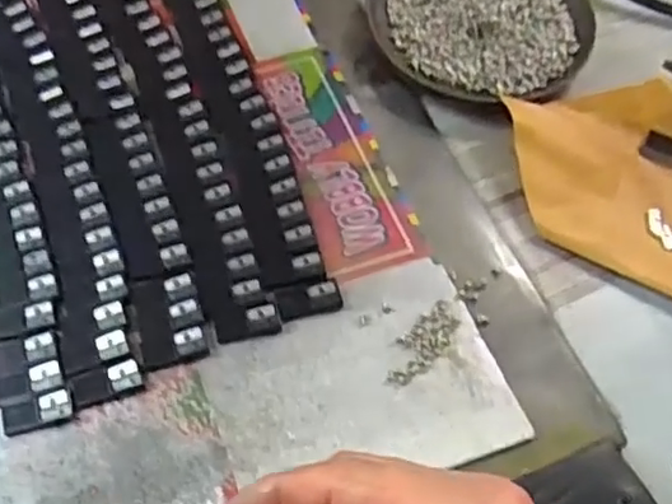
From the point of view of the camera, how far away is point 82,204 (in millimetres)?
327

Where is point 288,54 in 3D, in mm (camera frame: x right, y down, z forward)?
(-26, -102, 393)

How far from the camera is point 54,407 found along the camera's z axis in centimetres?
27.1

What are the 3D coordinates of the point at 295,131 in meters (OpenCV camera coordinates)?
(-0.021, -0.058, 0.363)

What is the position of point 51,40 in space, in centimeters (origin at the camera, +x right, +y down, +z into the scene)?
(-15.1, -11.0, 38.7)

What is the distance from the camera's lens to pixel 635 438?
0.947 feet

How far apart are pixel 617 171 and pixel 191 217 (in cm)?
20.4

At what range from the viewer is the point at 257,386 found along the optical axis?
0.931 ft

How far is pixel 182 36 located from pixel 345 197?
13.3 cm

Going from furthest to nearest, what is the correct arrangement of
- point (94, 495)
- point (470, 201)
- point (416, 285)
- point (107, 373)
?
point (470, 201) > point (416, 285) > point (107, 373) > point (94, 495)

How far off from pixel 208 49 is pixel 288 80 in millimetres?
47

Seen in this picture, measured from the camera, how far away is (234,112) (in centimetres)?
36.4

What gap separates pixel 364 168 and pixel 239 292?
9.2cm

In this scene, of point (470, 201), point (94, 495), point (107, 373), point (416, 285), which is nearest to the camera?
point (94, 495)

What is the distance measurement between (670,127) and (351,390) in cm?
21.5

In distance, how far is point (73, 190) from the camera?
12.99 inches

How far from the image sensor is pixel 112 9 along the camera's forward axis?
0.402 meters

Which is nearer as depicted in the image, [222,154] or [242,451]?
[242,451]

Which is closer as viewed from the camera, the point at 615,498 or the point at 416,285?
the point at 615,498

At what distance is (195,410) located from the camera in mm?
276

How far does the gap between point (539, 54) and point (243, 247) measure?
0.183 metres

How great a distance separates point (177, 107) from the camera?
36.4 centimetres

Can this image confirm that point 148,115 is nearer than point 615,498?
No
